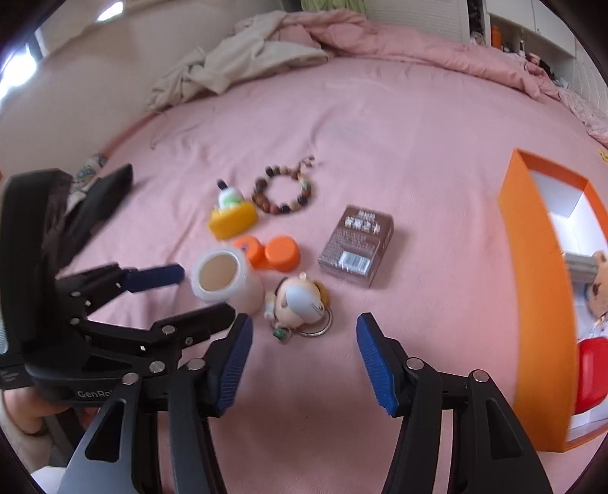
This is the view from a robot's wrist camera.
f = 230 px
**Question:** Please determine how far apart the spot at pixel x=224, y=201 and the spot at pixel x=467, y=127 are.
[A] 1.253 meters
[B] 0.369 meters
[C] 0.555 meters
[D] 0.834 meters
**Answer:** B

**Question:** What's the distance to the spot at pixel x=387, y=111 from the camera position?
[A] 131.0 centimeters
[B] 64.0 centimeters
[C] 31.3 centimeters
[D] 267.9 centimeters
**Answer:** C

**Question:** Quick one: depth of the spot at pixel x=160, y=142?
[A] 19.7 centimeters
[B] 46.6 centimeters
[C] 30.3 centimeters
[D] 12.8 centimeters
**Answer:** B

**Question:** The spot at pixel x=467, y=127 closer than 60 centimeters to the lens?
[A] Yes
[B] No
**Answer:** A

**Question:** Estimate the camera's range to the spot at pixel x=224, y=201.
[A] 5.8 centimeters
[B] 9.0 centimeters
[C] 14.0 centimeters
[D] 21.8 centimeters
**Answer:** D

